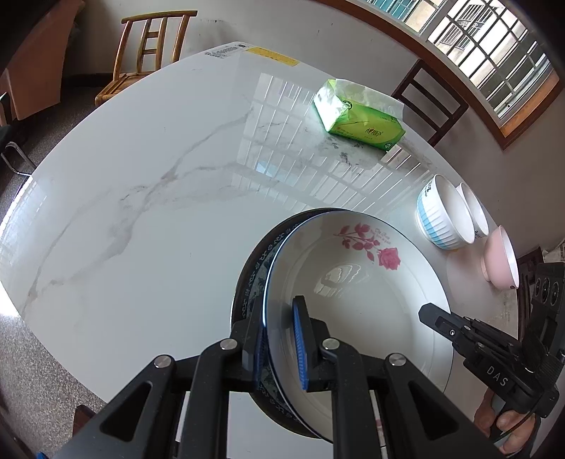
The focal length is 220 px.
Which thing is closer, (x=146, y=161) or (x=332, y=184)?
(x=146, y=161)

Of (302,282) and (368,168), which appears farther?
(368,168)

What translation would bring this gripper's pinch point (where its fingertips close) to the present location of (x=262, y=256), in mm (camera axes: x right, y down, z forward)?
(-11, -26, 21)

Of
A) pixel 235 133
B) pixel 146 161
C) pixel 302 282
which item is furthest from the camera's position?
pixel 235 133

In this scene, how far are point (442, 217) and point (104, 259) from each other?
1.209 ft

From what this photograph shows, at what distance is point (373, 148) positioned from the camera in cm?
32.0

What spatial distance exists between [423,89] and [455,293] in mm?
958

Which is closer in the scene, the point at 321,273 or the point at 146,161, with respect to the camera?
the point at 321,273

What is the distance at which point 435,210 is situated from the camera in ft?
0.745

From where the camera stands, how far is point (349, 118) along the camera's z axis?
10.12 inches

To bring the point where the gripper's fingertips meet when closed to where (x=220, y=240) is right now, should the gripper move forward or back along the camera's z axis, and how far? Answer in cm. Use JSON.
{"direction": "forward", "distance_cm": 4.6}

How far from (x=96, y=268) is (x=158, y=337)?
0.078 meters

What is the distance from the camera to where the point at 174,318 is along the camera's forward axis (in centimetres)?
14.2

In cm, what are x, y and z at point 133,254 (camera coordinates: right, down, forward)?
(-11.8, 0.9, 14.8)

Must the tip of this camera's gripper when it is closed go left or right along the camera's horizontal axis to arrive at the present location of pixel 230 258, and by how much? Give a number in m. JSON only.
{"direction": "left", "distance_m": 0.039}

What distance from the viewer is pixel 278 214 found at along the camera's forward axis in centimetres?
20.4

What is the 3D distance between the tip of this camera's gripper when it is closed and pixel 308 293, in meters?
0.022

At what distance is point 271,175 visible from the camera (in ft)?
0.724

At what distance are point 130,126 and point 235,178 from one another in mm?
163

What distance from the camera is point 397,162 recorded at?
333mm

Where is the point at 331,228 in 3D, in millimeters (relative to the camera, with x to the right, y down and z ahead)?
(38, -11, 155)

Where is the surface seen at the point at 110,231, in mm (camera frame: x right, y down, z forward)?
(-146, -11, 147)

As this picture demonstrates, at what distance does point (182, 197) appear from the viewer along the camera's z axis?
7.11 inches

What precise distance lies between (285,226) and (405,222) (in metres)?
0.204

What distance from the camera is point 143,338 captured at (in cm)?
12.8

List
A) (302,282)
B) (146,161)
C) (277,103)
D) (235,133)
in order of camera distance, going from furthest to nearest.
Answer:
(277,103) > (235,133) > (146,161) > (302,282)

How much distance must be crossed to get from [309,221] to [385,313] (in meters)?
0.101
